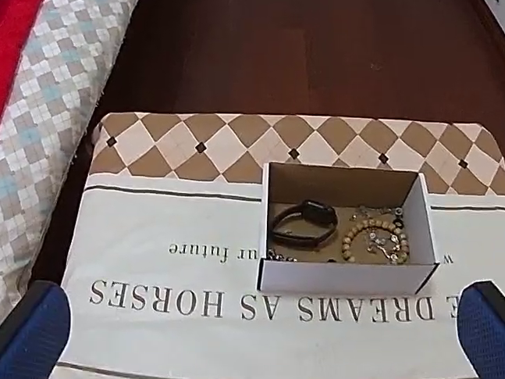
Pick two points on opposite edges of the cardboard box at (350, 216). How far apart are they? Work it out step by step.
True span ≈ 14.1 cm
Opposite edges: (346, 295), (354, 168)
Apparent span = √((354 - 346)² + (295 - 168)²) = 127 px
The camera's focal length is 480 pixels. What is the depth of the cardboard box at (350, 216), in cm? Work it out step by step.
Distance = focal length · true span / apparent span = 480 · 14.1 / 127 = 53.3 cm
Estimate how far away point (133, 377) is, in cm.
41.4
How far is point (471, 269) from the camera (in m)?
0.516
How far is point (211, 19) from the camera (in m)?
1.593
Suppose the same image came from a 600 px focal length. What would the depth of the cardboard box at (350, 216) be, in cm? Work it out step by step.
Distance = focal length · true span / apparent span = 600 · 14.1 / 127 = 66.6 cm
